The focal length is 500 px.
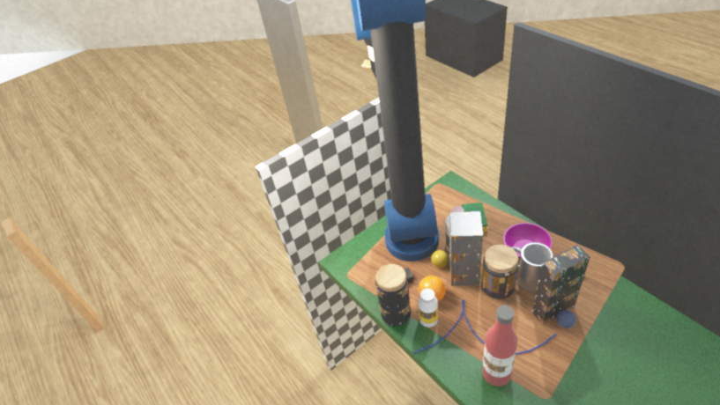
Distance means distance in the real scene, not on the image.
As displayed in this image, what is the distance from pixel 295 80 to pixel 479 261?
1.729 meters

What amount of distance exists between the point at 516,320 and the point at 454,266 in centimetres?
18.5

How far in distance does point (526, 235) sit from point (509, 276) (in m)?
0.217

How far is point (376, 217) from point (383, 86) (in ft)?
2.431

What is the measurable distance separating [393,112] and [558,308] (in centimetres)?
56.4

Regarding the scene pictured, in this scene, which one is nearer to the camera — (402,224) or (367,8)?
(367,8)

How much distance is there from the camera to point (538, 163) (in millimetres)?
1571

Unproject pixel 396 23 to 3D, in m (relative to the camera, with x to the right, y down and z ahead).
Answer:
(0.067, -0.331, 0.921)

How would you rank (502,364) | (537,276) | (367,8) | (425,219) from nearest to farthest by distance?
(367,8), (502,364), (537,276), (425,219)

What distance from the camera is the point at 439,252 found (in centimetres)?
124.0

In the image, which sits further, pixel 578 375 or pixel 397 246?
pixel 397 246

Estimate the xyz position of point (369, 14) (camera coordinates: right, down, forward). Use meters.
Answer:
(0.017, -0.338, 0.896)

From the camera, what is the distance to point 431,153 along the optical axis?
2.918 meters

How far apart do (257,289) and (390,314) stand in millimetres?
1382

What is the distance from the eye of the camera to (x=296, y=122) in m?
2.865

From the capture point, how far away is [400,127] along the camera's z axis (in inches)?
41.60

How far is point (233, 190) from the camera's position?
114.40 inches

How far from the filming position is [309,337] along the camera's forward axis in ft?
7.056

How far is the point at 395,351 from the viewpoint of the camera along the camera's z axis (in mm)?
2051

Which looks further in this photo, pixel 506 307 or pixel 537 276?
pixel 537 276

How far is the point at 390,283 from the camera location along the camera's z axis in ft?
3.469

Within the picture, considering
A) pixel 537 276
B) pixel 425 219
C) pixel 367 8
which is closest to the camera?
pixel 367 8

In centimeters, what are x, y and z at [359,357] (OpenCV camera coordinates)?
(-0.3, 64.2, 205.3)
